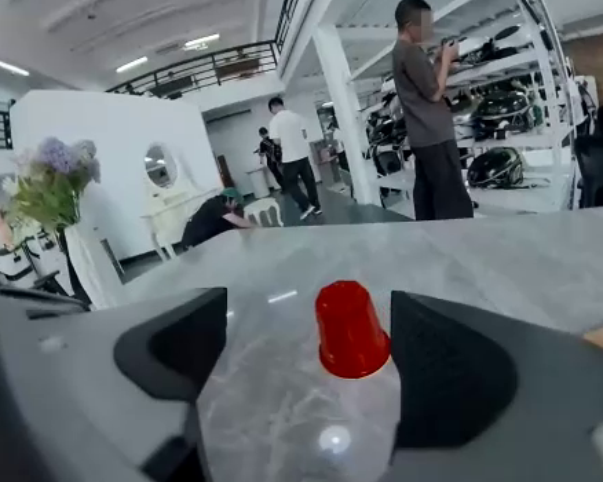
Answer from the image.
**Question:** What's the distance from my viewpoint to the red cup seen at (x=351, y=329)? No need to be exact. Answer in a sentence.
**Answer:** The red cup seen at (x=351, y=329) sits 18 centimetres from the camera.

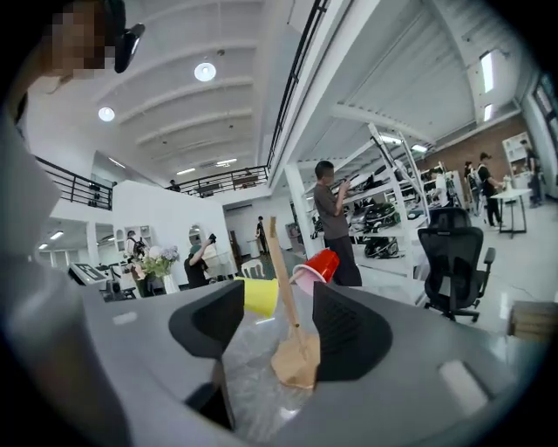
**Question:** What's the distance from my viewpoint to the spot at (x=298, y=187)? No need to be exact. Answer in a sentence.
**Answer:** The spot at (x=298, y=187) sits 283 centimetres from the camera.

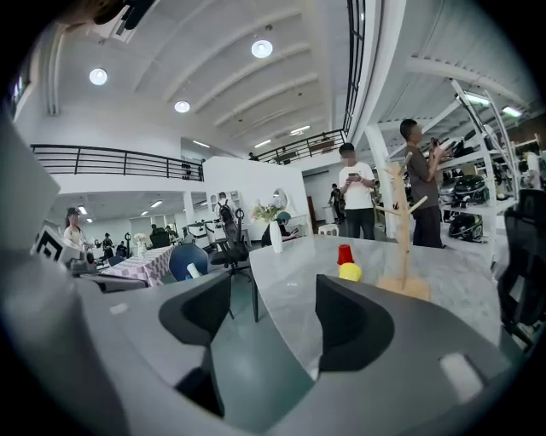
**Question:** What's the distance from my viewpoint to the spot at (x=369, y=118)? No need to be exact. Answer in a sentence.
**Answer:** The spot at (x=369, y=118) sits 176 centimetres from the camera.

